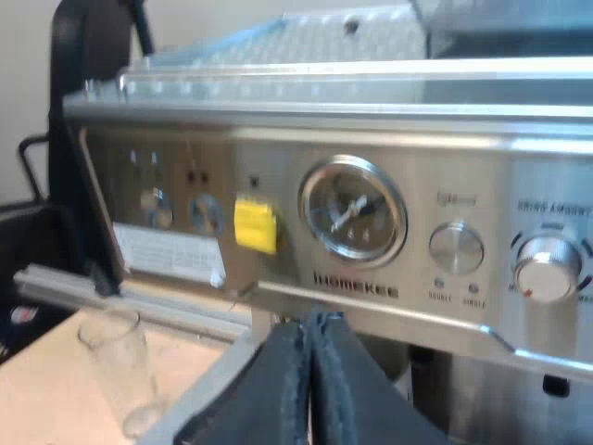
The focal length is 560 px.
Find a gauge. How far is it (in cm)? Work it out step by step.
Location: (353, 209)
Endpoints: (313, 169), (397, 252)
Apparent size = √((397 − 313)² + (252 − 169)²) = 118 px
Real size ≈ 4.8 cm
Distance from the camera = focal length × real size ÷ apparent size = 560 × 4.8 ÷ 118 = 22.8 cm
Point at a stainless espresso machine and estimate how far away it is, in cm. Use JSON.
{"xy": [382, 166], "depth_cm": 21.6}
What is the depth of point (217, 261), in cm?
28.5
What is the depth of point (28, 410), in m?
0.582
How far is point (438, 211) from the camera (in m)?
0.212
